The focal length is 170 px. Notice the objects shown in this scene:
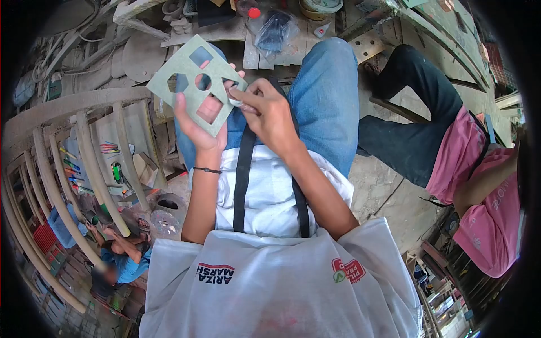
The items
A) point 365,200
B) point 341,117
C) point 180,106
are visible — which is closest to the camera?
point 180,106

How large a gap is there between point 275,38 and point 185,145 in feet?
1.42

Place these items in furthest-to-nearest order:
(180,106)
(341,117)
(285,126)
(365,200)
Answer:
(365,200) > (341,117) > (285,126) > (180,106)

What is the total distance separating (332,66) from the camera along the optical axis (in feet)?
0.90

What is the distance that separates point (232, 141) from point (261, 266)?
0.22 m

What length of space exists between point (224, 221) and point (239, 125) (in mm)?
182

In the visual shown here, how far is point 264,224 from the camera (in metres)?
0.29

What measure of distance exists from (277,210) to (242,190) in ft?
0.22

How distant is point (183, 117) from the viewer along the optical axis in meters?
0.20

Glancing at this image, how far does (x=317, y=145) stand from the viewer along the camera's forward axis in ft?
1.01

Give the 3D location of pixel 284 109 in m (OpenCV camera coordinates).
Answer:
(0.025, -0.094, 0.240)

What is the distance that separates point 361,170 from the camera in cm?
100.1

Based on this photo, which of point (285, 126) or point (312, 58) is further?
point (312, 58)

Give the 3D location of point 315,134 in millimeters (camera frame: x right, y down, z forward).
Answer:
(89, -71, 305)

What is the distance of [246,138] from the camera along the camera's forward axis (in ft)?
0.97

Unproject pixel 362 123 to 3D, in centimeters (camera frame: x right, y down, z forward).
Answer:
(30.7, -16.1, 48.5)

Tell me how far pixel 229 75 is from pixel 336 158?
0.24 m

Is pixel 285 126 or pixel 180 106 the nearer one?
pixel 180 106

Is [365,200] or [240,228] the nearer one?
[240,228]

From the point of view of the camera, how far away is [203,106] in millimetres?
257

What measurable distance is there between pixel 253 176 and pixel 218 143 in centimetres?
7.9

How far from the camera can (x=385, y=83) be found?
63.5 centimetres

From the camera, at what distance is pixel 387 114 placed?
819 mm
